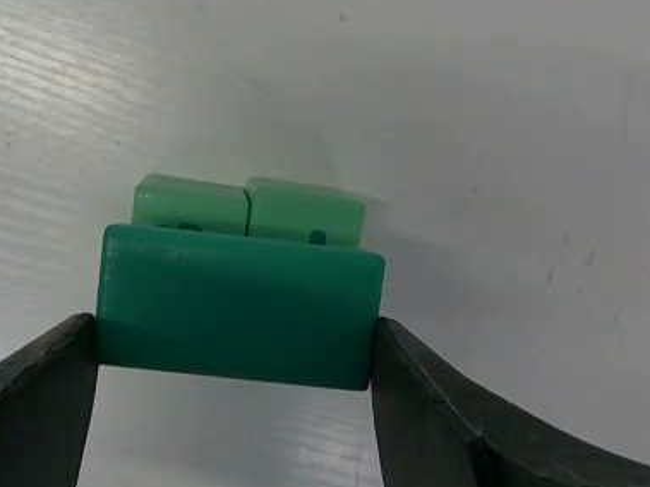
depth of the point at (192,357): 14 centimetres
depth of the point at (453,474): 8 centimetres
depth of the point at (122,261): 14 centimetres
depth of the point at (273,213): 17 centimetres
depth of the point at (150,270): 14 centimetres
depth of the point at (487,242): 22 centimetres
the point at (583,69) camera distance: 21 centimetres
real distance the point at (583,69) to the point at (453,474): 16 centimetres
